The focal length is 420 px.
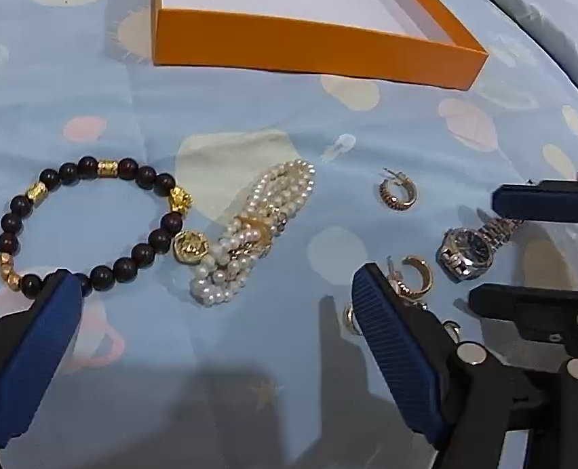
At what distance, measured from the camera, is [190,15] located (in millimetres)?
166

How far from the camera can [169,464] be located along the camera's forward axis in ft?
0.348

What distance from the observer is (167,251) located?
141 millimetres

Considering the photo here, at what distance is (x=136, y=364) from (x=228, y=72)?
0.147 metres

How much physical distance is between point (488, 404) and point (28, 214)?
5.90 inches

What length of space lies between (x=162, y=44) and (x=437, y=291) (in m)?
0.165

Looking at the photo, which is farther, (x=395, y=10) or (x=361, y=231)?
(x=395, y=10)

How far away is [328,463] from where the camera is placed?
0.119 m

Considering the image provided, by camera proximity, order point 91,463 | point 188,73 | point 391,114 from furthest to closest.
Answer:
point 391,114 > point 188,73 > point 91,463

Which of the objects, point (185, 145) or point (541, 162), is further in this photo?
point (541, 162)

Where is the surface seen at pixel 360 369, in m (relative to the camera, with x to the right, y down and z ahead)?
(0.026, 0.047, 0.138)

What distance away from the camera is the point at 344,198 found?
0.175 m

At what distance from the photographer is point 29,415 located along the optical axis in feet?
0.229

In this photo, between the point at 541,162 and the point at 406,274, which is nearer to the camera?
the point at 406,274

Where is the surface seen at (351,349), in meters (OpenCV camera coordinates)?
(0.022, 0.040, 0.141)

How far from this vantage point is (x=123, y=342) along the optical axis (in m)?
0.120

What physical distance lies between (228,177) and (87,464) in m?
0.116

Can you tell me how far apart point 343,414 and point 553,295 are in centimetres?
8.4

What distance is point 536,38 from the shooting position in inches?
14.77

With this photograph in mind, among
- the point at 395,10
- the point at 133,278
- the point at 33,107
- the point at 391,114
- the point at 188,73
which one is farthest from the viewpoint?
the point at 395,10

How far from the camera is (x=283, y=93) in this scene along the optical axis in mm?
199

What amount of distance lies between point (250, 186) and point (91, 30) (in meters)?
0.131

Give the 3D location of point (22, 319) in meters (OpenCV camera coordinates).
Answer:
(-0.059, 0.022, 0.081)
